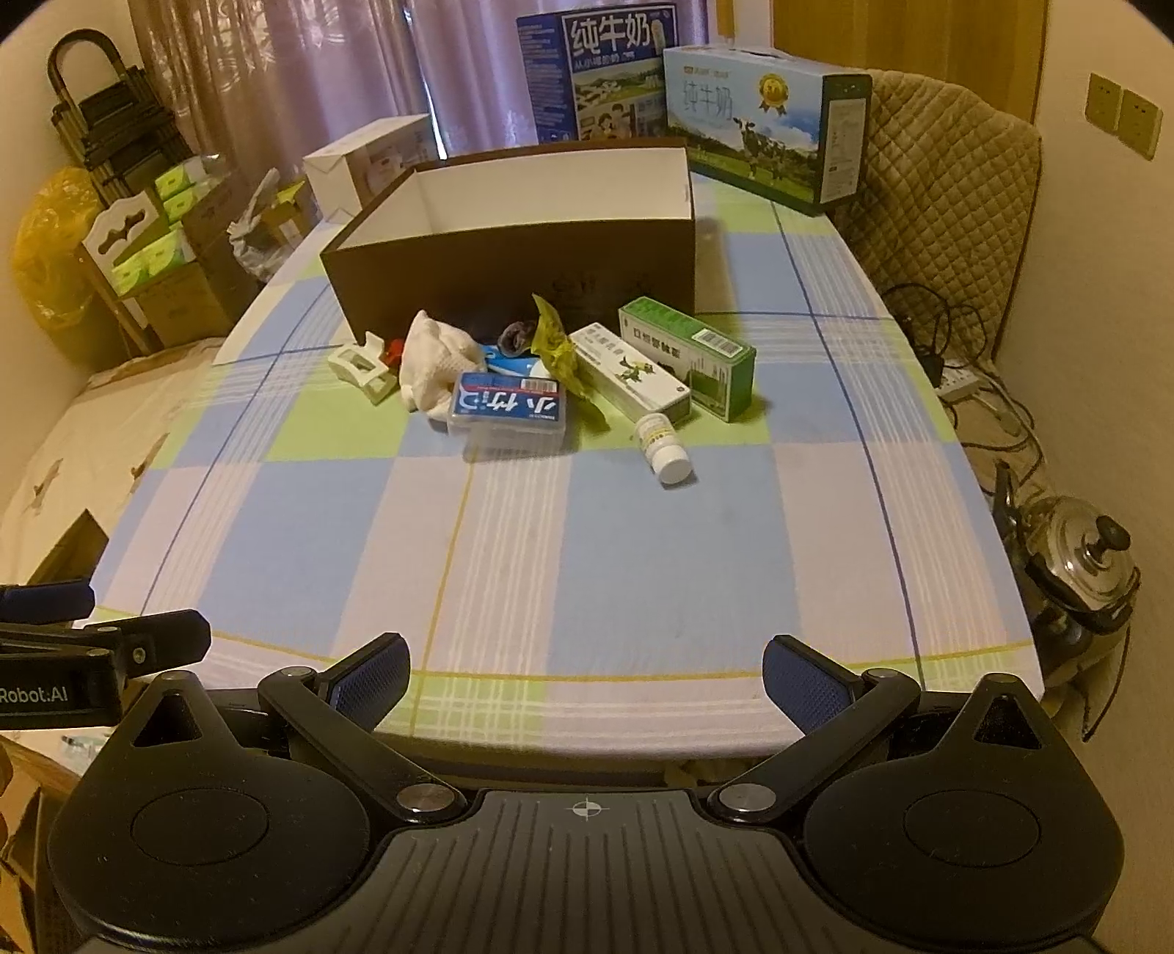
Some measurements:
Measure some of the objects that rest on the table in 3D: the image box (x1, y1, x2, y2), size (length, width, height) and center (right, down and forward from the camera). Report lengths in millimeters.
- white plastic object: [635, 412, 693, 486], [48, 25, 25], [52, -18, 380] mm
- clear plastic container: [448, 371, 566, 459], [79, 50, 45], [-54, -44, 405] mm

